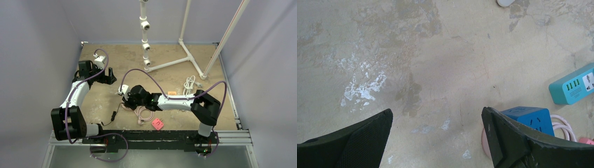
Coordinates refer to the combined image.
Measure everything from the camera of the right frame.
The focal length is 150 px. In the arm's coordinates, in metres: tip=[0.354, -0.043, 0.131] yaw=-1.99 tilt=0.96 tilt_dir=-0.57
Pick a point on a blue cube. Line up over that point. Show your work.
Blue cube: pixel (528, 119)
Spot straight below the gripper: (427, 106)
Gap right in the picture ≈ 0.132 m
Gap up in the picture ≈ -0.017 m
Picture right, in the arm's axes = (cos(yaw), sin(yaw)) = (cos(-1.99), sin(-1.99)) = (-0.407, -0.913)
Picture up, in the arm's axes = (-sin(yaw), cos(yaw)) = (0.913, -0.407)
Move = gap right · picture right + gap up · picture up = 0.132 · (-0.407, -0.913) + (-0.017) · (0.913, -0.407) = (-0.069, -0.114) m
New position = tip + move = (0.354, -0.043) + (-0.069, -0.114) = (0.285, -0.157) m
Distance to move = √((-0.069)² + (-0.114)²) = 0.133 m
Lined up already (within 0.02 m)? 0.133 ≥ 0.02, so no
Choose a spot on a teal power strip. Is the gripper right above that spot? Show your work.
Teal power strip: pixel (573, 84)
Spot straight below the gripper: (427, 106)
Gap right in the picture ≈ 0.303 m
Gap up in the picture ≈ 0.044 m
Picture right, in the arm's axes = (cos(yaw), sin(yaw)) = (cos(-1.99), sin(-1.99)) = (-0.407, -0.913)
Picture up, in the arm's axes = (-sin(yaw), cos(yaw)) = (0.913, -0.407)
Move = gap right · picture right + gap up · picture up = 0.303 · (-0.407, -0.913) + 0.044 · (0.913, -0.407) = (-0.083, -0.295) m
New position = tip + move = (0.354, -0.043) + (-0.083, -0.295) = (0.271, -0.338) m
Distance to move = √((-0.083)² + (-0.295)²) = 0.306 m
Lined up (within 0.02 m)? 0.306 ≥ 0.02, so no
